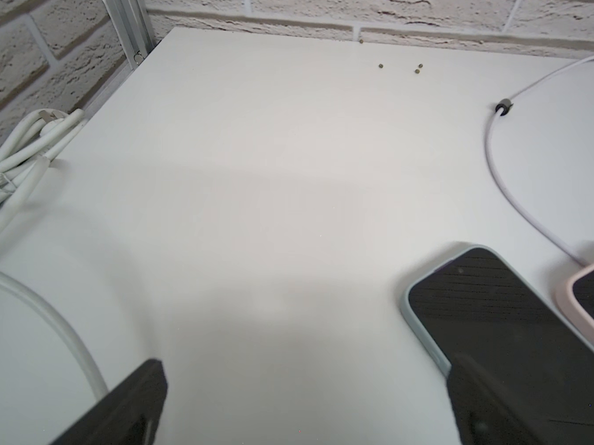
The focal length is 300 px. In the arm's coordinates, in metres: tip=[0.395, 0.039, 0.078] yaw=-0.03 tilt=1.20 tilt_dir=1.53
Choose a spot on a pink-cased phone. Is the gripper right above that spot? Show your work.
Pink-cased phone: at (568, 303)
Spot straight below the gripper: (306, 409)
Error right in the image ≈ 0.155 m
Error up in the image ≈ 0.049 m
Image right, in the arm's axes = (cos(yaw), sin(yaw)) = (cos(-0.03), sin(-0.03)) = (1.000, -0.030)
Image up, in the arm's axes = (-sin(yaw), cos(yaw)) = (0.030, 1.000)
Move = error right × image right + error up × image up = 0.155 × (1.000, -0.030) + 0.049 × (0.030, 1.000) = (0.156, 0.044) m
New position = tip + move = (0.395, 0.039) + (0.156, 0.044) = (0.551, 0.083) m
Distance to move = √(0.156² + 0.044²) = 0.162 m
Lined up (within 0.02 m)? 0.162 ≥ 0.02, so no
